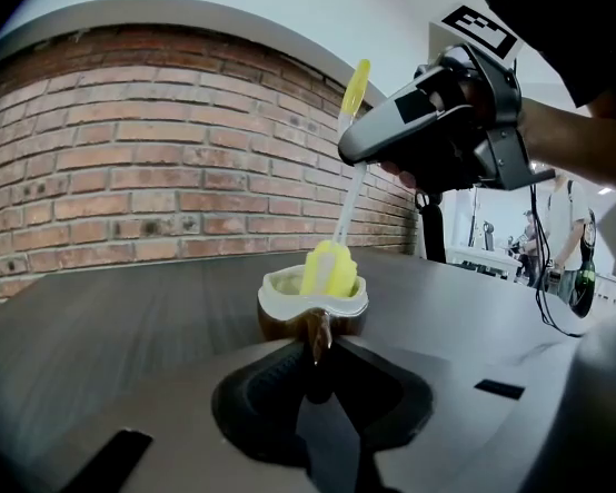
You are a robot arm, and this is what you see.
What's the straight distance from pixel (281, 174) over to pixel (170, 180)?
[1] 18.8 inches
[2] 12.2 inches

2

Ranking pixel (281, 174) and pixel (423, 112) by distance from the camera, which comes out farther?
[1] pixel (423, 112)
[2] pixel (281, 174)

2

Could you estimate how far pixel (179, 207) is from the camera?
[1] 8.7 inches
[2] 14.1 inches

2

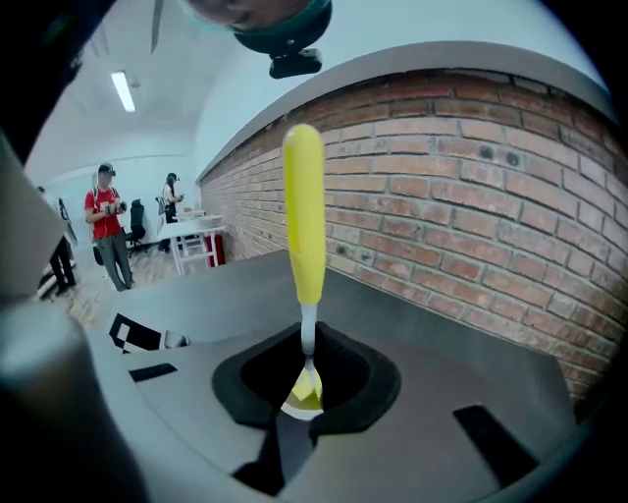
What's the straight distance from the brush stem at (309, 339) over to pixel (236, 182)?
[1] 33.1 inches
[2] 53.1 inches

2

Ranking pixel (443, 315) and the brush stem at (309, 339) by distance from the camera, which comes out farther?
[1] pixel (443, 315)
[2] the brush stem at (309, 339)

1

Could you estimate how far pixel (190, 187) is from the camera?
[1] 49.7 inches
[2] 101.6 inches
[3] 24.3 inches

2

